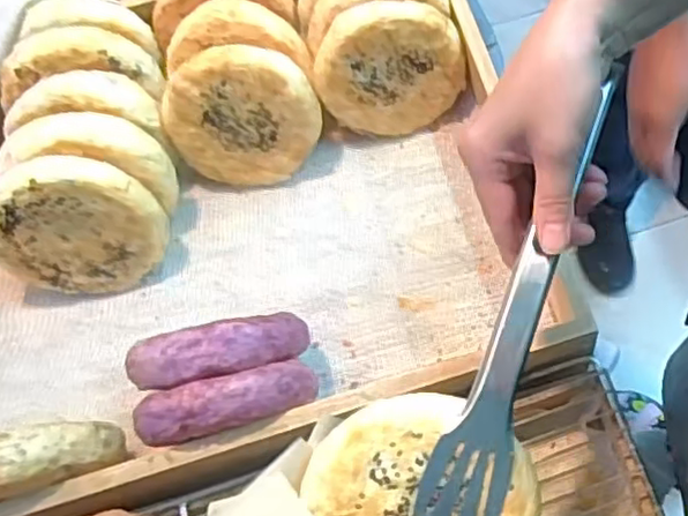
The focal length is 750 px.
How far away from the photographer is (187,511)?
0.53m

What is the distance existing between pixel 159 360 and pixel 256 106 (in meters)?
0.21

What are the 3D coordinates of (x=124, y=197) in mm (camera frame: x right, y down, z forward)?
(-153, -43, 593)

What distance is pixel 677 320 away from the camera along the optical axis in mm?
1280

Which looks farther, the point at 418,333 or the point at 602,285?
the point at 602,285

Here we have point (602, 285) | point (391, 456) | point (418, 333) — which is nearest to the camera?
point (391, 456)

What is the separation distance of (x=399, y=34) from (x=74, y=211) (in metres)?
0.27

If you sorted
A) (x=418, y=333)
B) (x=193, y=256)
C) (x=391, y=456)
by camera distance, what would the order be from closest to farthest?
(x=391, y=456) → (x=418, y=333) → (x=193, y=256)

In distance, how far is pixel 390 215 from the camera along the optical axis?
0.63m

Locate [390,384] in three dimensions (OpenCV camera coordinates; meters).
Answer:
(0.033, 0.083, 0.487)

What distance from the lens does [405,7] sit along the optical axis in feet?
1.93

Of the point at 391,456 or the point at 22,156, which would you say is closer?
the point at 391,456

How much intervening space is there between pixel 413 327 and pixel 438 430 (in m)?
0.21

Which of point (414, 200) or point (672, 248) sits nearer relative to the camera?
point (414, 200)

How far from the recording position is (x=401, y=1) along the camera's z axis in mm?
590

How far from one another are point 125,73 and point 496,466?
1.448 ft

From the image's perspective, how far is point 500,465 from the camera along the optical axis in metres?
0.37

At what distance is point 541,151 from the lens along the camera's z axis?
369 millimetres

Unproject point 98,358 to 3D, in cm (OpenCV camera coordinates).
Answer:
(-18.4, 7.9, 63.3)

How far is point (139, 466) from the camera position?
0.51 meters

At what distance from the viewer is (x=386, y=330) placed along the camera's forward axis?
589mm

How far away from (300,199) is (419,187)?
3.99 inches

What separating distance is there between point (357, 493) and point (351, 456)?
0.060ft
